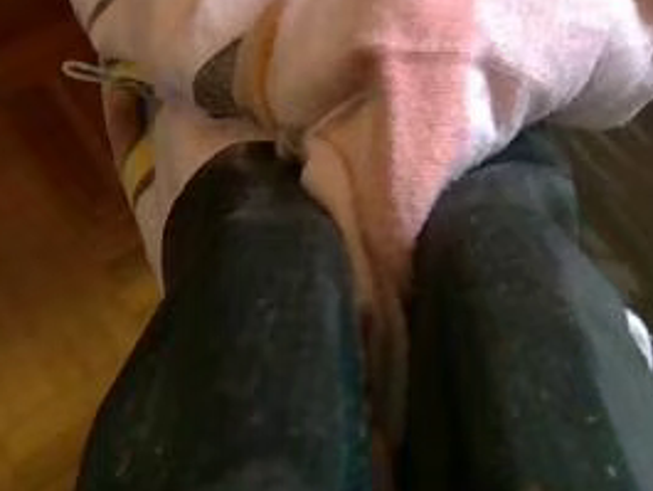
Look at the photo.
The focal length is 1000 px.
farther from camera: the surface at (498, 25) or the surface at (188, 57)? surface at (188, 57)
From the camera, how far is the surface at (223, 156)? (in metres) 0.080
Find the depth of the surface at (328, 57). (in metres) 0.076
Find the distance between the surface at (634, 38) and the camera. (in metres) 0.084
